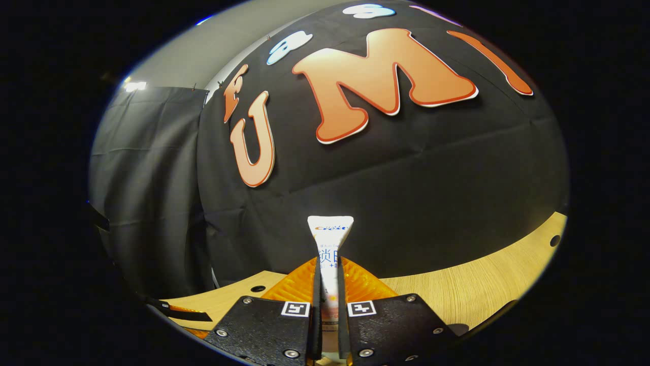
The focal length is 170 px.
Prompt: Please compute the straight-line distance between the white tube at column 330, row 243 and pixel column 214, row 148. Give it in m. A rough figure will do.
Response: approximately 0.83 metres

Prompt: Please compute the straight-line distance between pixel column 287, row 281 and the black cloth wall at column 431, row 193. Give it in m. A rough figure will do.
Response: approximately 0.26 metres

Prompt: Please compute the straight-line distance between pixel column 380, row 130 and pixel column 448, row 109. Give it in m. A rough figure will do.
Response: approximately 0.14 metres

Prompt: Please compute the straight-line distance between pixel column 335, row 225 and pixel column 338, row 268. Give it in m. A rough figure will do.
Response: approximately 0.06 metres

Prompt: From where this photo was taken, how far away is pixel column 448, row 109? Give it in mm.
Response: approximately 189 millimetres

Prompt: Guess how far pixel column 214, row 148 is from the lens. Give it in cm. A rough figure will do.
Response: approximately 66 centimetres

